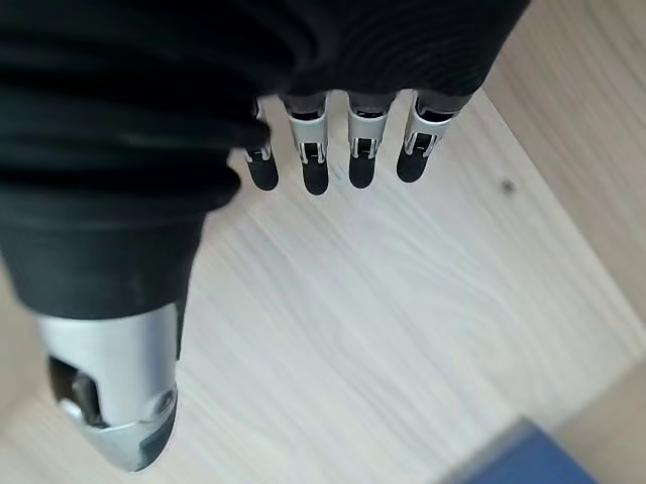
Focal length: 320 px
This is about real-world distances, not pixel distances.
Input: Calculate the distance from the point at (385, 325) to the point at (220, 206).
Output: around 28.1 cm
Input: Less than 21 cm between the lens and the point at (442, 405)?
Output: nope
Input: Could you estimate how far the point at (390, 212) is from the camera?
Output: around 29.8 cm
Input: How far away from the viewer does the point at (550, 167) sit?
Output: around 29.4 cm
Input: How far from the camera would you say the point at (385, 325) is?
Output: around 31.6 cm
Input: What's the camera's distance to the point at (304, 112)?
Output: around 12.4 cm
